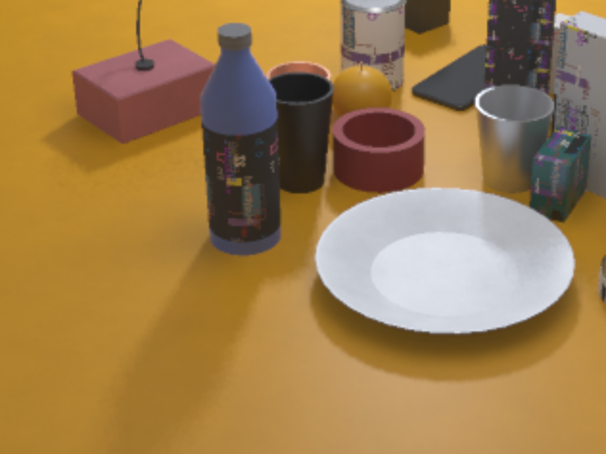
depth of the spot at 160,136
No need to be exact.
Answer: 1.5 m
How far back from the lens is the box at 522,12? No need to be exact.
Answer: 1.4 m
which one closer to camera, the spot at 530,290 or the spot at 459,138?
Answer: the spot at 530,290
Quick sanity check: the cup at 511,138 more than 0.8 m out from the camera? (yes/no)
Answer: yes
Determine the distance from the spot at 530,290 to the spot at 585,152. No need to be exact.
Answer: 0.2 m
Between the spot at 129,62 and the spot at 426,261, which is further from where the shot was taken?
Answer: the spot at 129,62
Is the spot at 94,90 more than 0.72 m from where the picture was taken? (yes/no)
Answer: yes
